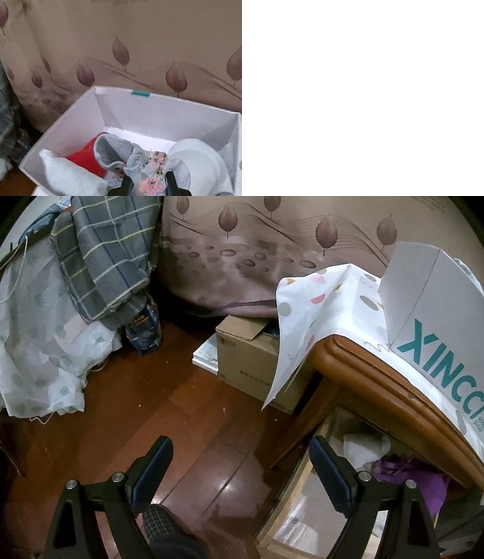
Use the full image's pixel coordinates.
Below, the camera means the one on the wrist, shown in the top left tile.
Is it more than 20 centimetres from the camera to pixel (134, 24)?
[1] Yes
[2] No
1
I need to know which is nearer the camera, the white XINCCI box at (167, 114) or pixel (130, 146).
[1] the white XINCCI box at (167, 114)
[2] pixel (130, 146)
2
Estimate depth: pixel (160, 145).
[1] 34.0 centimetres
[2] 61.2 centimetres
1
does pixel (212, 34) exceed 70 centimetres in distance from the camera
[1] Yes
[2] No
2
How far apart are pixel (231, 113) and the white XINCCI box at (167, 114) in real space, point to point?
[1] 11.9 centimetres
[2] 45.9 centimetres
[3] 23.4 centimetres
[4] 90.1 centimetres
1
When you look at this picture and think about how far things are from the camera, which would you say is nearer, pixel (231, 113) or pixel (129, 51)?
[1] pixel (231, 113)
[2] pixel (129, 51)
1
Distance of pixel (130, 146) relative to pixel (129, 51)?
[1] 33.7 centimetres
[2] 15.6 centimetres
1
